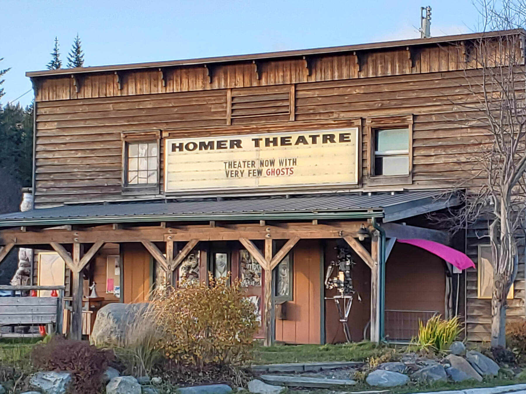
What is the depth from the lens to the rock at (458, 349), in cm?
1362.5
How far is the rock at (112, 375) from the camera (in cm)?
1102.3
